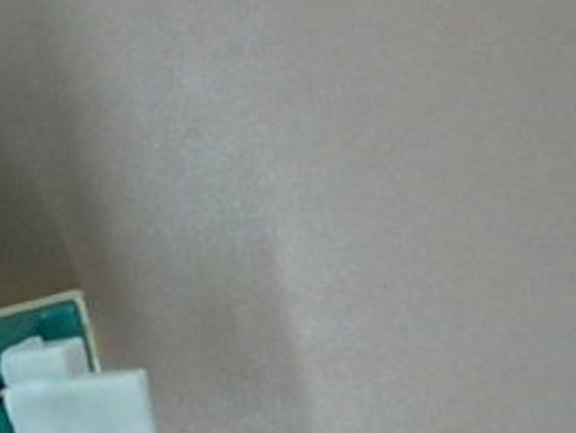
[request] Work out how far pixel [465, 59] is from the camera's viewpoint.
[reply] 240 millimetres, roughly.
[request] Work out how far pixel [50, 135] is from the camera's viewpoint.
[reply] 214 millimetres, roughly.
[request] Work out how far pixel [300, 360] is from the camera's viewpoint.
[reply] 233 millimetres, roughly.
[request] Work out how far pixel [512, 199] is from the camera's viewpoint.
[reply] 245 millimetres, roughly.
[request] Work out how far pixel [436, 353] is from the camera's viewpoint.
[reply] 242 millimetres, roughly.
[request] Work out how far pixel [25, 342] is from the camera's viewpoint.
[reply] 168 millimetres, roughly.
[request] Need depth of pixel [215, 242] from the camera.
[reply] I'd say 226 millimetres.
